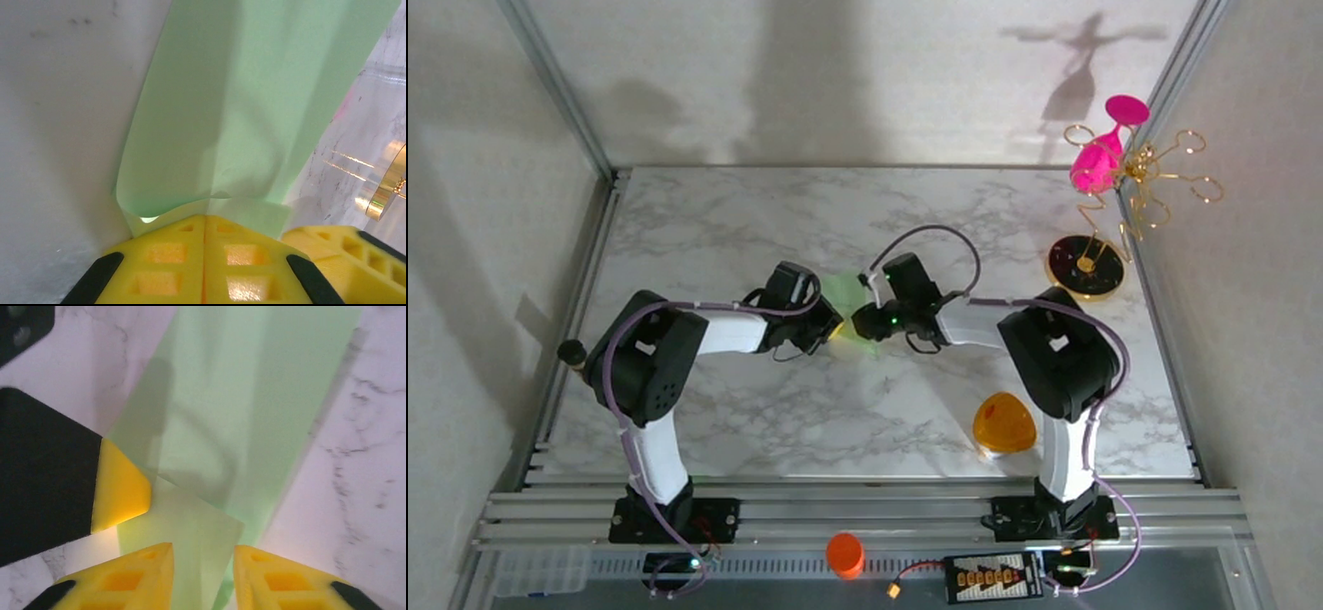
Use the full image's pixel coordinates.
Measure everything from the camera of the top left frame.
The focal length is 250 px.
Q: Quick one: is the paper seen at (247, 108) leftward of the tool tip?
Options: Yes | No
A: No
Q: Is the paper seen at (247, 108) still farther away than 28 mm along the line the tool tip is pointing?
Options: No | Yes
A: No
